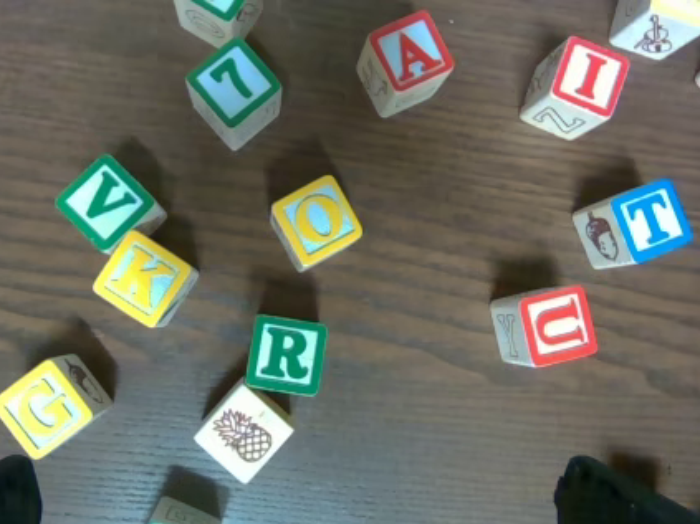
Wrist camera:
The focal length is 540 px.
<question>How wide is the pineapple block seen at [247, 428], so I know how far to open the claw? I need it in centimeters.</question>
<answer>3.0 cm</answer>
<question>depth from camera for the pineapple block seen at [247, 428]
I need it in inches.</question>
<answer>8.6 in</answer>
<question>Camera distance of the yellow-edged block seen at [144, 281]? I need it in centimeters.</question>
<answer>21.8 cm</answer>
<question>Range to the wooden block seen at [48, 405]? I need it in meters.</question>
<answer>0.214 m</answer>
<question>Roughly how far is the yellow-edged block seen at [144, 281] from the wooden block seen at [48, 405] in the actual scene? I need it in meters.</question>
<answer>0.062 m</answer>
